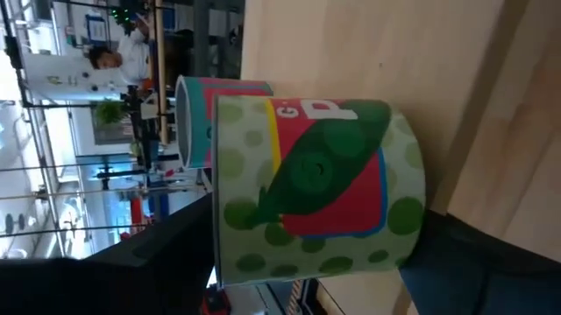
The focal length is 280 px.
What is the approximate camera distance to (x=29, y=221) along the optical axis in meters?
3.46

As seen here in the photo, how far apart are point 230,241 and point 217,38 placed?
10.011ft

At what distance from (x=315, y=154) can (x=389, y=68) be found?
0.06m

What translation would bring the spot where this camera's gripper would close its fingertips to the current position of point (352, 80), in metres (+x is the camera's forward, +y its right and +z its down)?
(0.017, 0.021, -0.054)

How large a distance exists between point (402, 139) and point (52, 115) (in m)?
4.54

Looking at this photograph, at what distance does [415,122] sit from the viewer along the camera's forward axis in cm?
10.0

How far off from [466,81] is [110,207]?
4781mm

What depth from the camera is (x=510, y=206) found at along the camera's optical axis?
20.4 cm

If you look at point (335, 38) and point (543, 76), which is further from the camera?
point (543, 76)

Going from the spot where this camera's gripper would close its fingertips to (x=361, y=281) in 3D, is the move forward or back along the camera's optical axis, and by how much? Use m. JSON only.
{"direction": "forward", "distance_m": 0.020}

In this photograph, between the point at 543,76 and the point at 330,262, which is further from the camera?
the point at 543,76

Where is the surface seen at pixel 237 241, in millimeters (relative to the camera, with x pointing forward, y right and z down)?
(74, -12, 21)

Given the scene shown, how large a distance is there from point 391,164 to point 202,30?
243.8cm

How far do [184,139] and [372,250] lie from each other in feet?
0.58

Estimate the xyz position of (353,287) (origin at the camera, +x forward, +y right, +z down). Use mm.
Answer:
(135, 34, 61)

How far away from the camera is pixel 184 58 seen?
109.44 inches

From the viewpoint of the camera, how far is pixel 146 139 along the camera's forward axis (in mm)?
2816

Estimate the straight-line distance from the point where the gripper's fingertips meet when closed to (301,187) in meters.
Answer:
0.04

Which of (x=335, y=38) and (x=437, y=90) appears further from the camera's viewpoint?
(x=335, y=38)

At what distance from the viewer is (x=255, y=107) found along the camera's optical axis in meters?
0.08

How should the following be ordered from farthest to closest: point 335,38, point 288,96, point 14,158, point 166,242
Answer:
point 14,158 > point 288,96 > point 335,38 > point 166,242

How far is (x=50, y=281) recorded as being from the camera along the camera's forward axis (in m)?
0.04

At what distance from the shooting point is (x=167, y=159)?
3221 mm

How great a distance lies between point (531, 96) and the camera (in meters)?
0.19

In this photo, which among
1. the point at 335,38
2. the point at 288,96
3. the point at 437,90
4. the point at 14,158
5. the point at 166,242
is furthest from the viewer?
the point at 14,158

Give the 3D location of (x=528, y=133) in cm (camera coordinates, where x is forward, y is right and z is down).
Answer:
(19.1, 16.7, -1.8)

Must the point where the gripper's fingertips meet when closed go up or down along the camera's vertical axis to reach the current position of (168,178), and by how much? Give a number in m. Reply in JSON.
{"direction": "down", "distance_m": 0.215}
